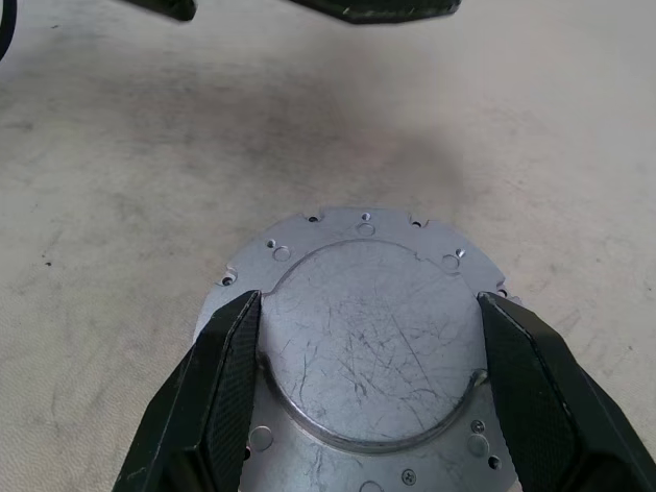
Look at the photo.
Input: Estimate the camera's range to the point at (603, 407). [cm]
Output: Somewhere near 6.8 cm.
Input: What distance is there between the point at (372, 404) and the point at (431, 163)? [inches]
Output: Around 4.4 in.
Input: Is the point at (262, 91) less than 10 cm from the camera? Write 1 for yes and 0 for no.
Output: 0
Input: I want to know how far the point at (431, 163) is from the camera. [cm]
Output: Approximately 17.2 cm.
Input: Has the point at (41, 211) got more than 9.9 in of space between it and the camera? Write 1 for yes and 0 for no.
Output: 0
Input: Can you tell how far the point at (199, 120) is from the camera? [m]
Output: It's about 0.176 m away.
